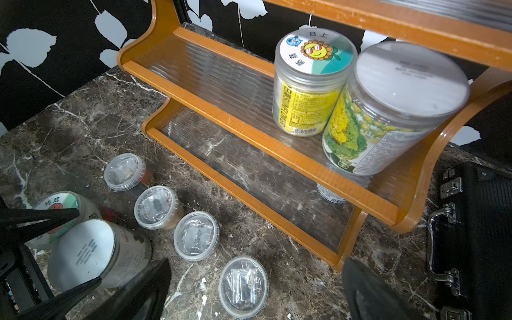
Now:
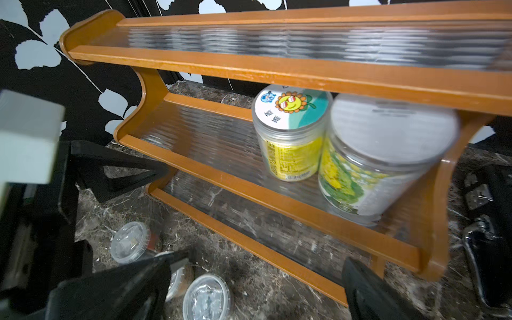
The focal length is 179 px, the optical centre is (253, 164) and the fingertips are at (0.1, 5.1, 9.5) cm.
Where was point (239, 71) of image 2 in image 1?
out of view
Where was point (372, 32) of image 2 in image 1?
out of view
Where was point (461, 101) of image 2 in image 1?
[485, 55]
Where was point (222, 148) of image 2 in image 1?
[228, 94]
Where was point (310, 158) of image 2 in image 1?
[321, 113]
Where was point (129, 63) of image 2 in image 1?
out of view
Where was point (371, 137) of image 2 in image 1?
[390, 90]
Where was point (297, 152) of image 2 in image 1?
[312, 102]
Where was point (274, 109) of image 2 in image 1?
[299, 54]
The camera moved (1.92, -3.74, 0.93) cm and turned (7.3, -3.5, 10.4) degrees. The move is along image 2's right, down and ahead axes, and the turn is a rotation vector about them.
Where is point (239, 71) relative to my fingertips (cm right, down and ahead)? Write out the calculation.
Same point in image 1: out of view, so can't triangulate
Depth ≈ 14.0 cm
Right of the camera ≈ -1.1 cm
Down from the camera ≈ -6.8 cm
Offset = (right, down, depth) - fingertips = (-1.1, -6.8, 14.0) - (0.1, 5.1, 9.5) = (-1.2, -11.9, 4.5) cm
Between the fingers? no
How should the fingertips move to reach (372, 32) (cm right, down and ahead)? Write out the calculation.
Same point in image 1: out of view, so can't triangulate
Depth ≈ 13.9 cm
Right of the camera ≈ 9.2 cm
Down from the camera ≈ -9.5 cm
Offset = (right, down, depth) - fingertips = (9.2, -9.5, 13.9) - (0.1, 5.1, 9.5) = (9.1, -14.6, 4.4) cm
Between the fingers? no
